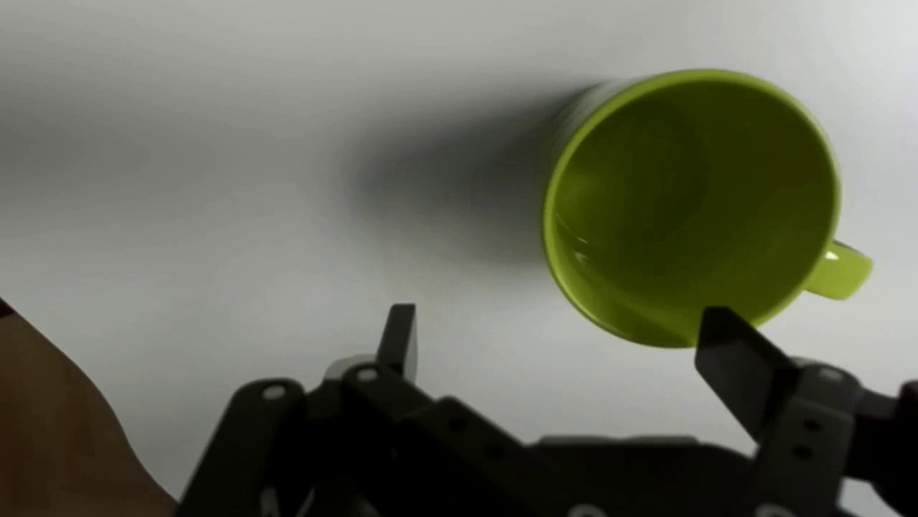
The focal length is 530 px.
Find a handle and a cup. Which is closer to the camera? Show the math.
Handle: pixel (846, 266), depth: about 17.6 cm
Cup: pixel (690, 212), depth: about 24.5 cm
Compare the depths: 17.6 < 24.5
Answer: handle
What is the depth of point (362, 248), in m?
0.27
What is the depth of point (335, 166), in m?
0.26
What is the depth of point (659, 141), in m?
0.24
